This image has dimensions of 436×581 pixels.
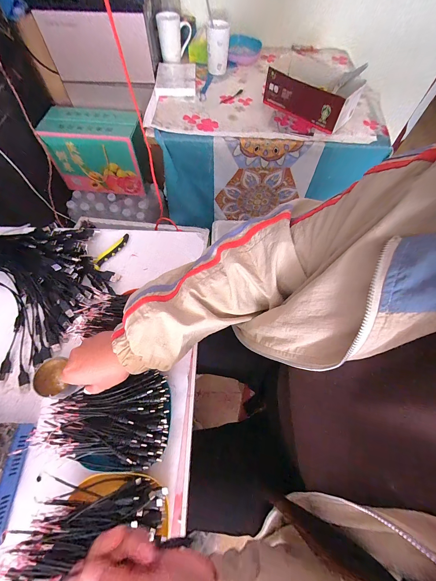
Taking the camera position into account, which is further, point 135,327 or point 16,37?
point 16,37

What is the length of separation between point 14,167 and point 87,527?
92.2cm

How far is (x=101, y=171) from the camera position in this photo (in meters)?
0.92

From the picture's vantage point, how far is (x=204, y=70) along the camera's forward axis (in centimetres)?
85.0

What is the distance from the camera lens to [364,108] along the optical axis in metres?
0.78

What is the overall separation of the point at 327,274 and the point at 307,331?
62 mm

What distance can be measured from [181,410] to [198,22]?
1198 millimetres

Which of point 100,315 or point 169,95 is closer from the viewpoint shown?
point 100,315

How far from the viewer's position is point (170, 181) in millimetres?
822

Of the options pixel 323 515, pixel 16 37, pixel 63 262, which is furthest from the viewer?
pixel 16 37

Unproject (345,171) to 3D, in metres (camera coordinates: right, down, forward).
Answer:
(0.405, -0.379, 0.791)

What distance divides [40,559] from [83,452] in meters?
0.11

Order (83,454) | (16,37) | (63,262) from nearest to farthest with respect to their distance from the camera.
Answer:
(83,454)
(63,262)
(16,37)

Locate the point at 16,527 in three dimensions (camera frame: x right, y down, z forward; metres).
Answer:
(-0.247, 0.291, 0.306)

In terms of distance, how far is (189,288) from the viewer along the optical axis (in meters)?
0.32

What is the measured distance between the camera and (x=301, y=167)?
30.74 inches

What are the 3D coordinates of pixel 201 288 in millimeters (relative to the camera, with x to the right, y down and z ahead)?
(-22, -2, 327)

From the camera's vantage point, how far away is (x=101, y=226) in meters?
0.94

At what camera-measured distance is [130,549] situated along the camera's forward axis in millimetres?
208

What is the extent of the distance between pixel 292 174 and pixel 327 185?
0.13 m

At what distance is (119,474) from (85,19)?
104.3 centimetres

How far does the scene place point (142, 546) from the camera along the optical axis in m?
0.21

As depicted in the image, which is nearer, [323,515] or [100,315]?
[323,515]
